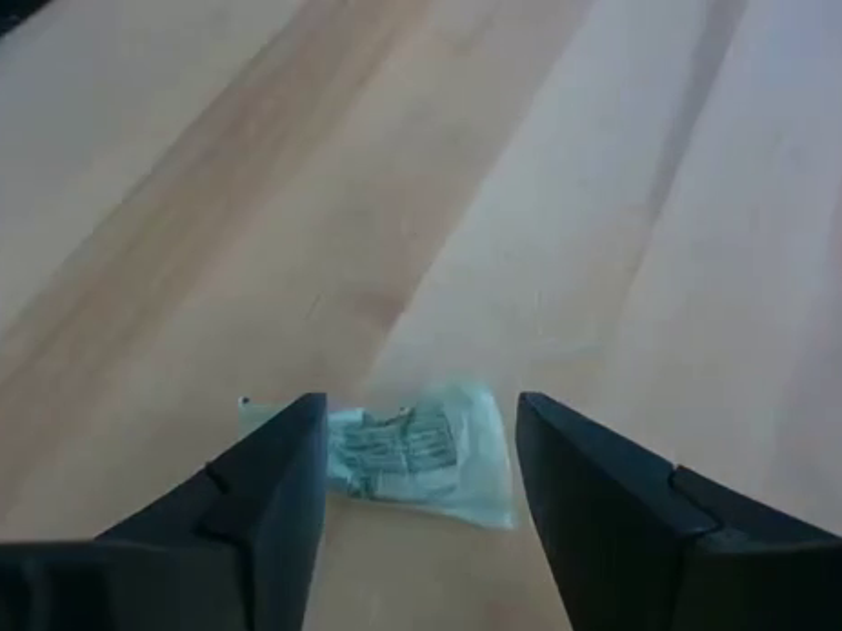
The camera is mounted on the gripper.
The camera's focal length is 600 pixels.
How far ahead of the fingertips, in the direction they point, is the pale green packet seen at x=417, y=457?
Approx. 0.6 centimeters
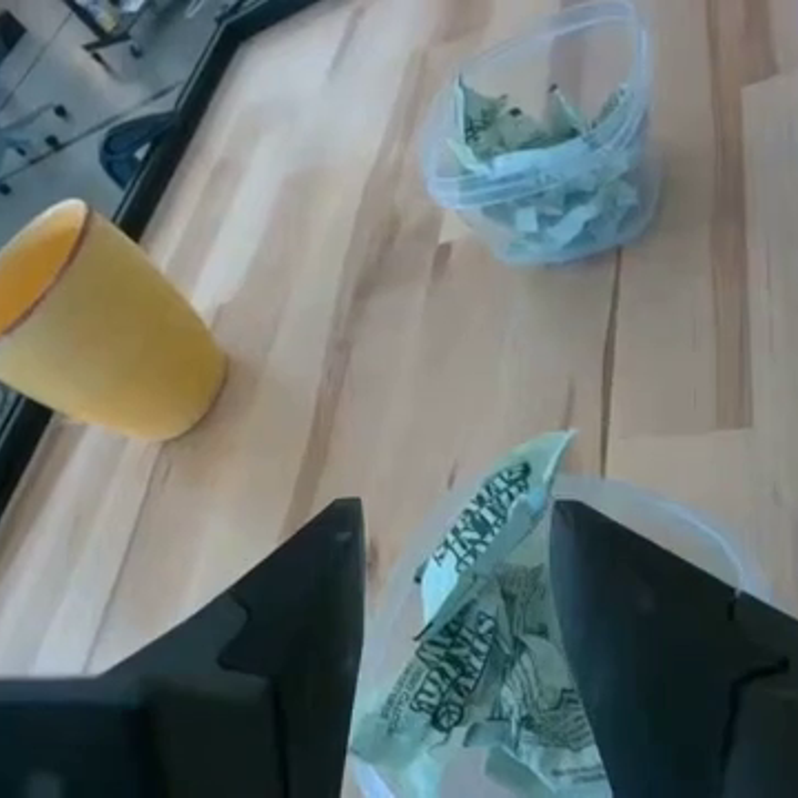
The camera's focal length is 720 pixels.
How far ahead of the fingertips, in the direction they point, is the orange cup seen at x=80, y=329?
Approx. 19.3 centimeters
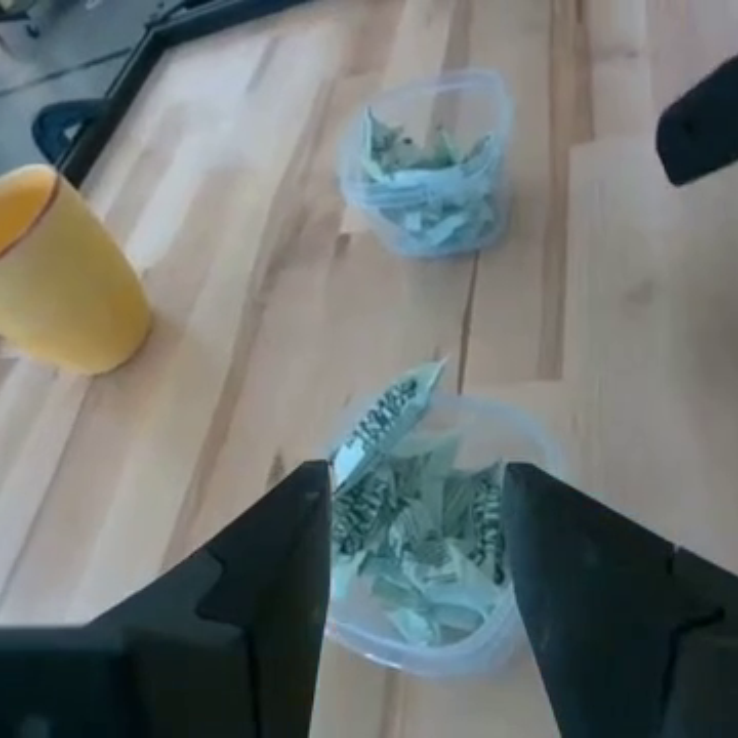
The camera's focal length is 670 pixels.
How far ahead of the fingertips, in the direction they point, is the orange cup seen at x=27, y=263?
Approx. 22.6 centimeters
